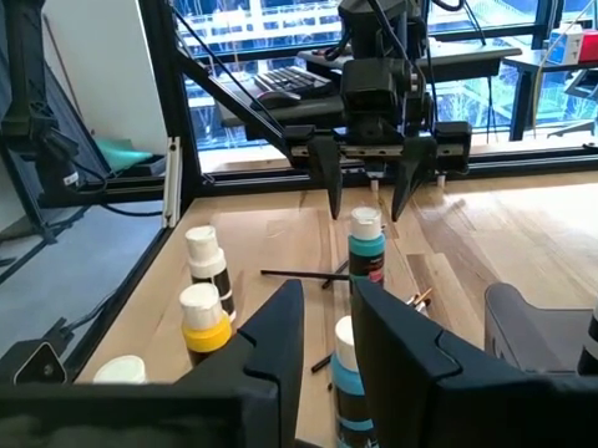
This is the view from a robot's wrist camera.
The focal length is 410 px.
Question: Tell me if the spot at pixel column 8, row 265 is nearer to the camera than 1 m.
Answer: nope

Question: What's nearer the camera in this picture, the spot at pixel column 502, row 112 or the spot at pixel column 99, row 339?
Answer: spot at pixel column 99, row 339

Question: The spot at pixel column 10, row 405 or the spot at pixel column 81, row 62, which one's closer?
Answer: spot at pixel column 10, row 405

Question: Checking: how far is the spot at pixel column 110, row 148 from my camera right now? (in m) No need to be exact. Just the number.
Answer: 3.5

